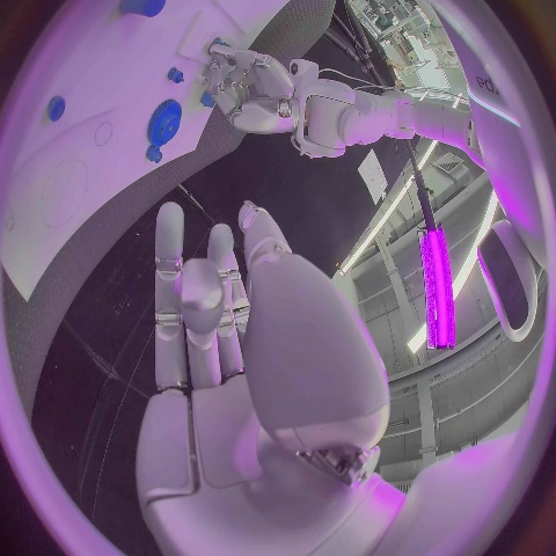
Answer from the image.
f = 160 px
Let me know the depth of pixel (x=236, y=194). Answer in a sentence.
From the viewpoint of this photo, pixel (x=236, y=194) is 101.6 centimetres away.
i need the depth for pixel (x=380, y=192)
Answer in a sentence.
The camera is separated from pixel (x=380, y=192) by 104.3 centimetres.
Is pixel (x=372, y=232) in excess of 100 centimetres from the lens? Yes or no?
yes
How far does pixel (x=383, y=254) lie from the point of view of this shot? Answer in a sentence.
The scene depth at pixel (x=383, y=254) is 230.7 centimetres.
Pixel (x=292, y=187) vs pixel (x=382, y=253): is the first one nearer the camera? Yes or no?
yes
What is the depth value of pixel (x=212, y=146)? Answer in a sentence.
From where the picture was taken, pixel (x=212, y=146) is about 40.0 centimetres away.
